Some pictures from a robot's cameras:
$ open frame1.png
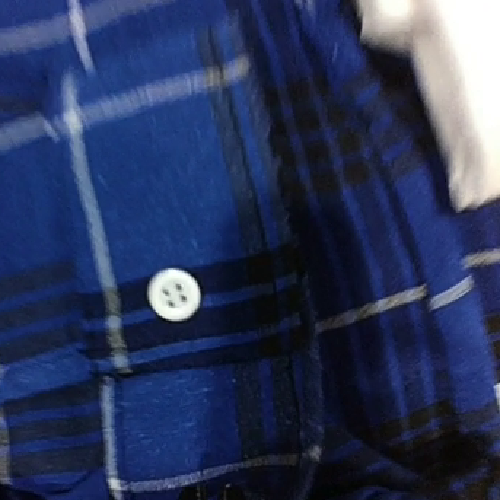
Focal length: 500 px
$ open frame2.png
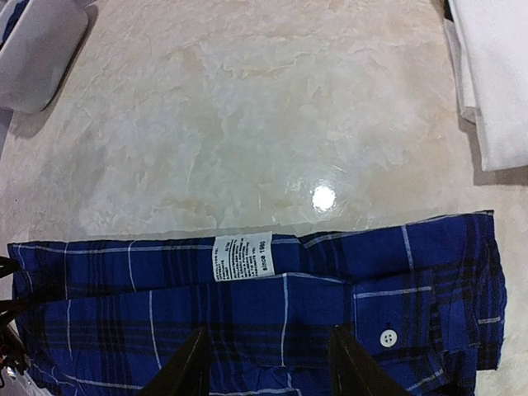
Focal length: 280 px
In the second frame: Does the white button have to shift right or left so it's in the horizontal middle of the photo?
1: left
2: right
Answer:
1
